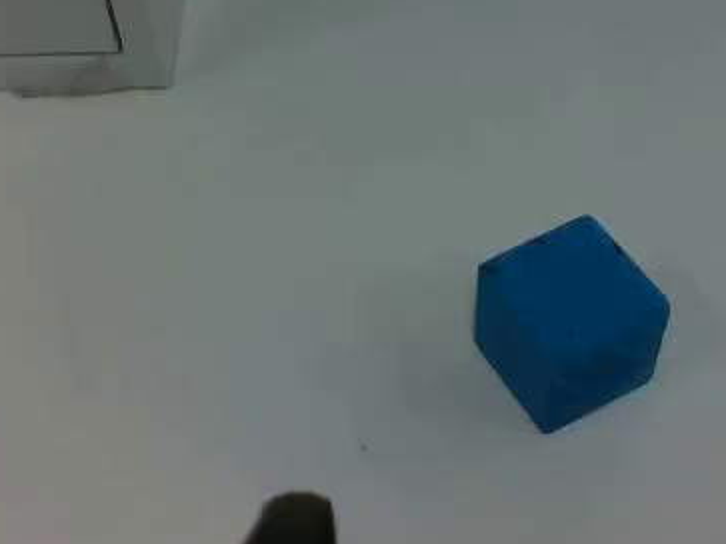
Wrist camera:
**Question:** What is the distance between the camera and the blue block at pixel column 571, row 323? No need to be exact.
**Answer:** 41 centimeters

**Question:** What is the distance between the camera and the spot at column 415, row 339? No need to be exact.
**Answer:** 47 centimeters

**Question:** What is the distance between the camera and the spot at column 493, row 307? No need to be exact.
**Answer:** 43 centimeters

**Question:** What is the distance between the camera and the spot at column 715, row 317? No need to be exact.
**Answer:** 47 centimeters

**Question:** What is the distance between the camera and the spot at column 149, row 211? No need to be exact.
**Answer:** 52 centimeters

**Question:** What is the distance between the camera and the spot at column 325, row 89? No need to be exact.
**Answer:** 56 centimeters

